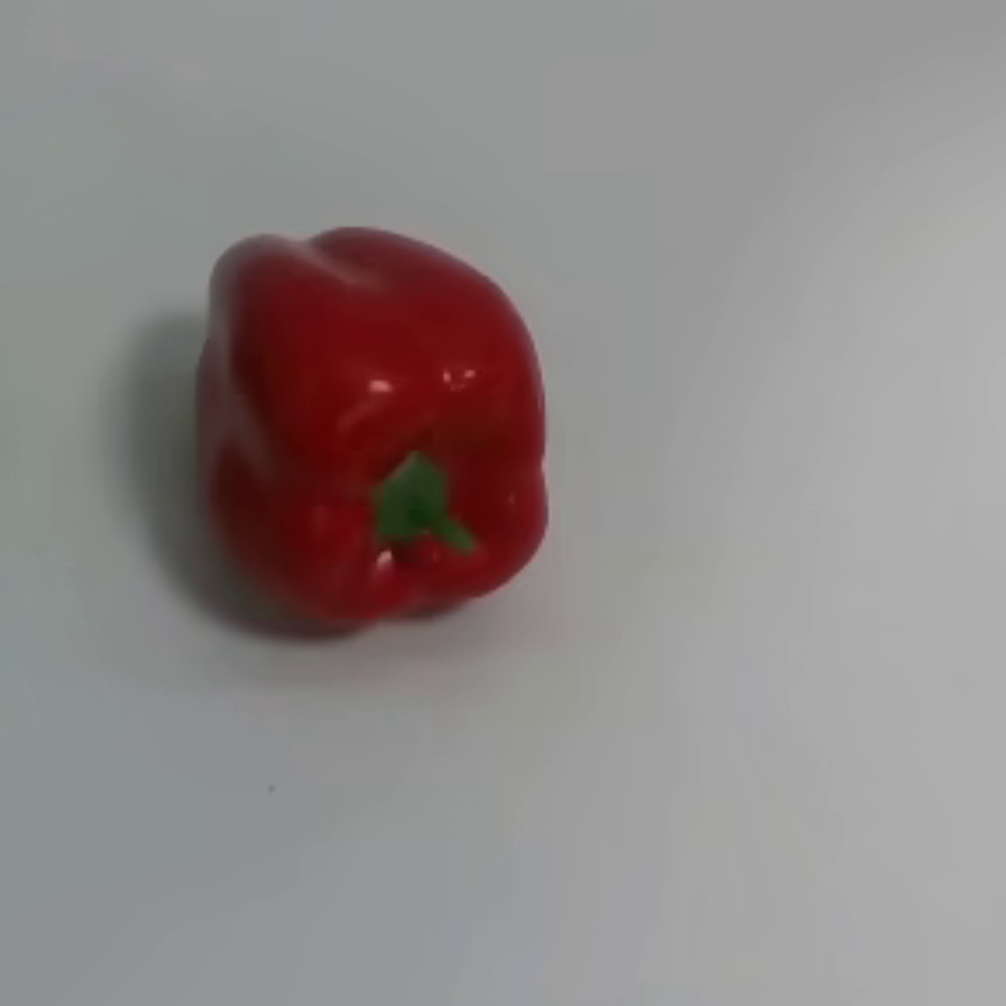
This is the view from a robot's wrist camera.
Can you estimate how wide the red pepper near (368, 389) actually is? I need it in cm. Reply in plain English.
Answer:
The width across the red pepper near (368, 389) works out to 7.3 cm.
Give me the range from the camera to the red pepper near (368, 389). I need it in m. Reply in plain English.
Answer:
In this image, the depth of the red pepper near (368, 389) is roughly 0.417 m.
